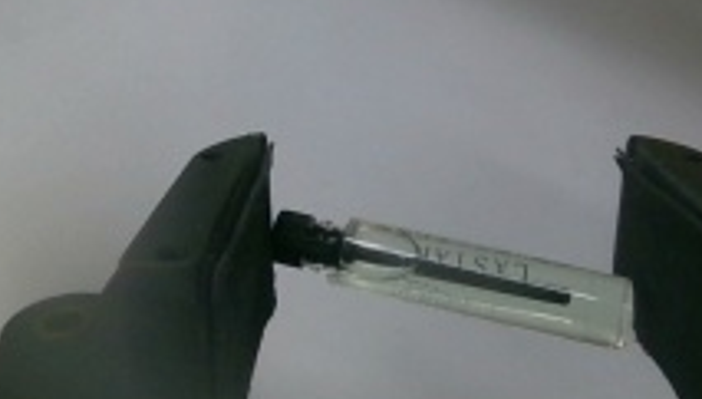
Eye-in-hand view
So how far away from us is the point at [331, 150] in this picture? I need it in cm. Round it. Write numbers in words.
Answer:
twenty-two centimetres
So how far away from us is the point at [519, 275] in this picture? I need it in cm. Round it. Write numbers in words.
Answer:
eight centimetres
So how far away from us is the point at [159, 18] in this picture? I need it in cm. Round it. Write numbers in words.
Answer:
twenty-six centimetres
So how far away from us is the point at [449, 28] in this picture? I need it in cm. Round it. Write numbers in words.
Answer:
twenty-four centimetres
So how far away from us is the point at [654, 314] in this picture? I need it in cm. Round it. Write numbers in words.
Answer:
nine centimetres
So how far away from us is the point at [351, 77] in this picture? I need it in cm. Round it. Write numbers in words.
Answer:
twenty-three centimetres
